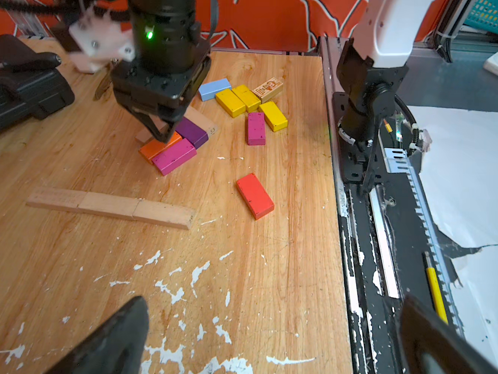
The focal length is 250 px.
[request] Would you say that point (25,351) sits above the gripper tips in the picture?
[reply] No.
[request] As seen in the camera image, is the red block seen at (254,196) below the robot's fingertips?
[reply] No.
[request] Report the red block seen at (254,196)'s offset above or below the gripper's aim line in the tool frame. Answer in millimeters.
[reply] Down by 111 mm.
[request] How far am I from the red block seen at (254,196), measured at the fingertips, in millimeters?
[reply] 265 mm.
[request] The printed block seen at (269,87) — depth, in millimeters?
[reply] 496 mm.
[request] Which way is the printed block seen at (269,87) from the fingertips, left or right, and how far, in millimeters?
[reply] Left by 8 mm.
